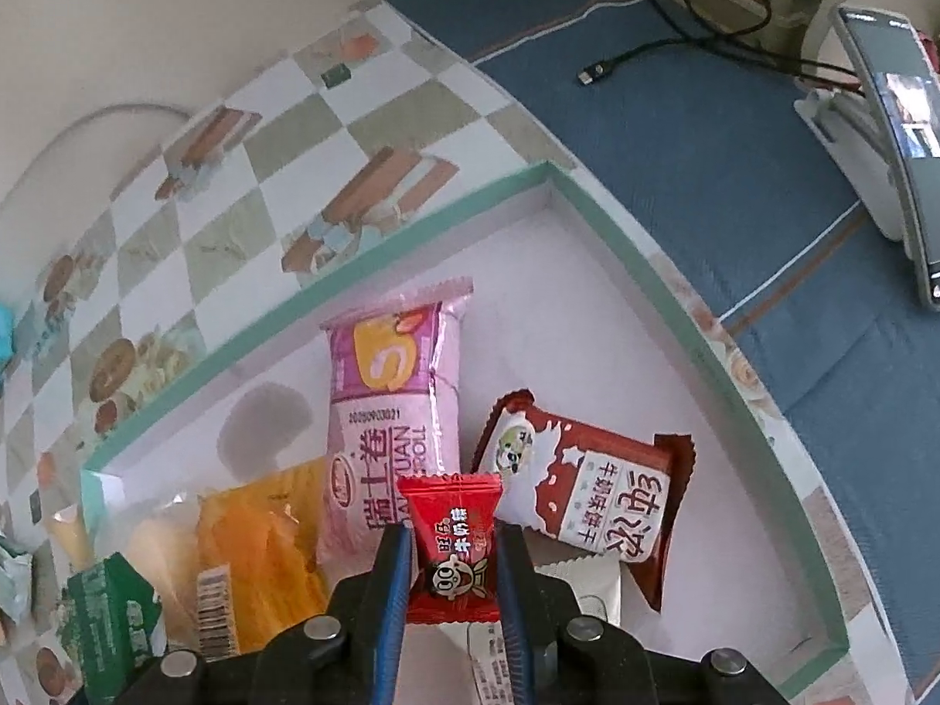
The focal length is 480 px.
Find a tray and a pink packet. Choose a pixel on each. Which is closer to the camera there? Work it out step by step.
Tray: at (569, 316), depth ≈ 19.2 cm
Pink packet: at (393, 351), depth ≈ 16.6 cm
Comparison: 16.6 < 19.2
Answer: pink packet
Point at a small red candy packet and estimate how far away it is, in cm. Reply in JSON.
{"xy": [448, 508], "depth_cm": 12.0}
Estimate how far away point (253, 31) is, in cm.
28.3
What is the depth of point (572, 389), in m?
0.184
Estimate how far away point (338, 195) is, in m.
0.241
